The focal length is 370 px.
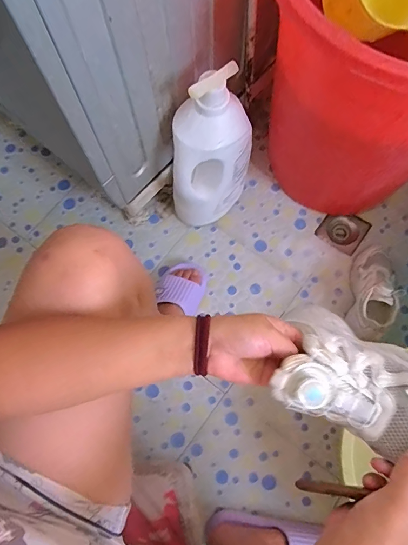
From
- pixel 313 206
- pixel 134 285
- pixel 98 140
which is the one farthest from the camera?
pixel 313 206

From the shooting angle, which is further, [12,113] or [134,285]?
[12,113]

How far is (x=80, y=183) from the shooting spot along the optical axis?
952mm

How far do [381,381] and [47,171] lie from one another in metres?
0.92

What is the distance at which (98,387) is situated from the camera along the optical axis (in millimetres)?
332

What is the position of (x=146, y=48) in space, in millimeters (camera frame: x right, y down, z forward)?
(-86, -330, 574)

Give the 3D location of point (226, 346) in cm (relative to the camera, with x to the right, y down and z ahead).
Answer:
(2.1, 6.9, 33.9)

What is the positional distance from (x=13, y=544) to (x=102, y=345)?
0.532 ft

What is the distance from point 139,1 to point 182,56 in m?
0.14

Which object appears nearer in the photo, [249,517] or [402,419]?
[402,419]

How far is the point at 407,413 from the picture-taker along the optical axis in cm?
31.6

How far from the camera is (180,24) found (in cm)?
59.9

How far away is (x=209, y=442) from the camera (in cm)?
75.0

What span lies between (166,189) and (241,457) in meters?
0.64

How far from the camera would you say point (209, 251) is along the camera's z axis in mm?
879

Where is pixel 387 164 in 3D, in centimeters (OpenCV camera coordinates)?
(32.3, -18.9, 66.2)

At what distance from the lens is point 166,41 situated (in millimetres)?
598

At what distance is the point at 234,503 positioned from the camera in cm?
70.7

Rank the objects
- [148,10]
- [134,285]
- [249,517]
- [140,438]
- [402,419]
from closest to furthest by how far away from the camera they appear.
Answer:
[402,419] < [134,285] < [148,10] < [249,517] < [140,438]

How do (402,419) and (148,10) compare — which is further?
(148,10)

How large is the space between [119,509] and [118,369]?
22.8 cm

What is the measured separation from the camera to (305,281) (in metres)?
0.85

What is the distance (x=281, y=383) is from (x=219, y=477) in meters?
0.51
